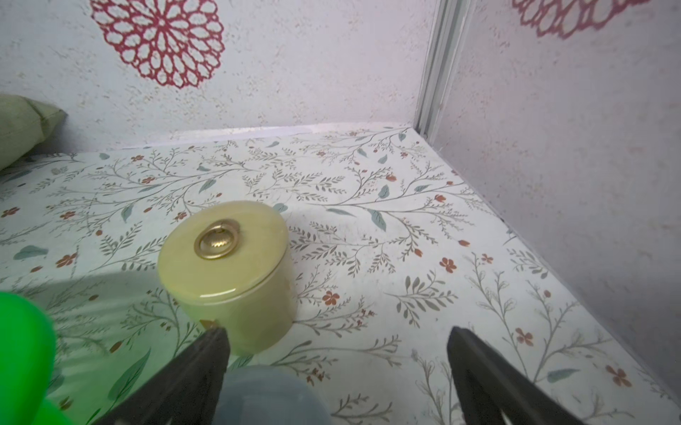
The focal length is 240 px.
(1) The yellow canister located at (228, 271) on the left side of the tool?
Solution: yes
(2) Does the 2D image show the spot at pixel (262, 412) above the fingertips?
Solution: no
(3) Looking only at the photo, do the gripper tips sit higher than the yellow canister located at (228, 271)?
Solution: no
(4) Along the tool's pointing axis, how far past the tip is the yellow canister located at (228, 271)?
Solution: 4.6 cm
